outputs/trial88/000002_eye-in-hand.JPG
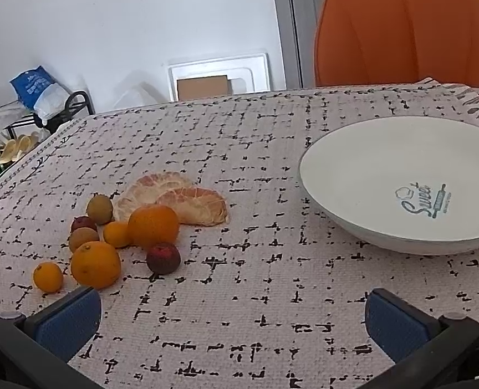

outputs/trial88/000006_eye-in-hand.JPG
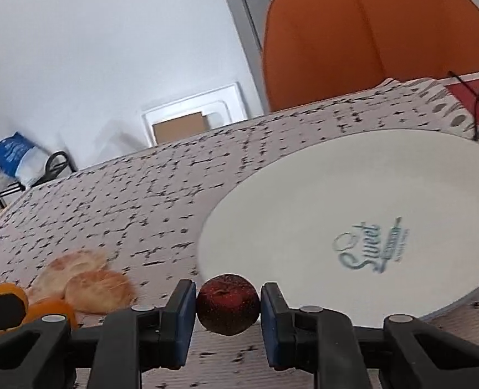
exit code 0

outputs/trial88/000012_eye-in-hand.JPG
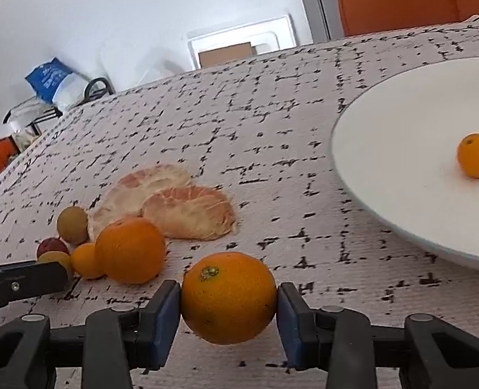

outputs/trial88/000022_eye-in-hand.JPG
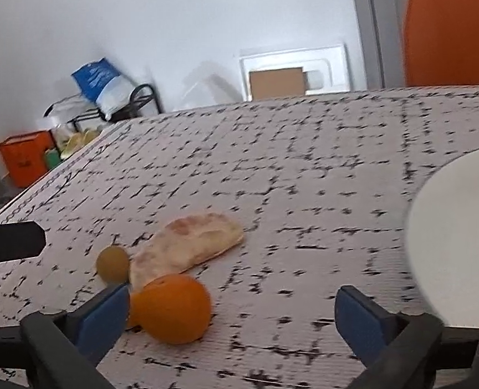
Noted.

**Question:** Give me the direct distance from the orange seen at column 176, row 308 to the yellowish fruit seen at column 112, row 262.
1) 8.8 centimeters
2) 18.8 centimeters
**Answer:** 1

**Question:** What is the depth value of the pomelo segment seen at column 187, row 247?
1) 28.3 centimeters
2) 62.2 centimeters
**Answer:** 1

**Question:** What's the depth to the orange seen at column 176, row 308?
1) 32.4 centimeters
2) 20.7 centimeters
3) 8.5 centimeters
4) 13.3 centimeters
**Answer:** 2

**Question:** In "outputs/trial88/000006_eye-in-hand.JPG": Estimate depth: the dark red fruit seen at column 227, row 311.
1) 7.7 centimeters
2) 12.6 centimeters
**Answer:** 2

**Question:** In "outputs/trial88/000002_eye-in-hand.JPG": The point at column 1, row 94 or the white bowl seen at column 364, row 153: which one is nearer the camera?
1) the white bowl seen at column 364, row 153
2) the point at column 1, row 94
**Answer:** 1

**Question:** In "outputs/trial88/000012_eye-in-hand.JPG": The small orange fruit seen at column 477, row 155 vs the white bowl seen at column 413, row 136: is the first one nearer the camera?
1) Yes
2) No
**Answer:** 1

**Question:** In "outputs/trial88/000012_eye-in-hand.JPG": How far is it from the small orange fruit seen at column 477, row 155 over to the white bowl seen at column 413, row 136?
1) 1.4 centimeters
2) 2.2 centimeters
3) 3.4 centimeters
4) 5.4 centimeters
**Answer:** 4

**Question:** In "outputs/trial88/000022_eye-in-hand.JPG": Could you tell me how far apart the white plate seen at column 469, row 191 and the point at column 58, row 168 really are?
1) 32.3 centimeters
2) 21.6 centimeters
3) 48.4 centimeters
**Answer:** 3

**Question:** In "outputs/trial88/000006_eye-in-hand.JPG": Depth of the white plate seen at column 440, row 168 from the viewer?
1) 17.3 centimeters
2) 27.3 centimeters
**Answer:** 2

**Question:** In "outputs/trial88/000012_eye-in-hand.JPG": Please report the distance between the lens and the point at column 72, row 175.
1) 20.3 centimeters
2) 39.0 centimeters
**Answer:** 2

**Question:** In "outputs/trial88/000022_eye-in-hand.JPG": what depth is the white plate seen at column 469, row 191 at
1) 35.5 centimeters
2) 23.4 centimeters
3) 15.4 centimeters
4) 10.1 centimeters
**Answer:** 2

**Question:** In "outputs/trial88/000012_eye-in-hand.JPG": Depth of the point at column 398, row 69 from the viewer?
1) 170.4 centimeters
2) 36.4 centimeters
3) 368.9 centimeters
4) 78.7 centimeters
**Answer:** 2

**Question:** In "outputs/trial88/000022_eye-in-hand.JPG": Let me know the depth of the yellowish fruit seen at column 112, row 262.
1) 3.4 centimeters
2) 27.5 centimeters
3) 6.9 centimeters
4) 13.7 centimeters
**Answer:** 2

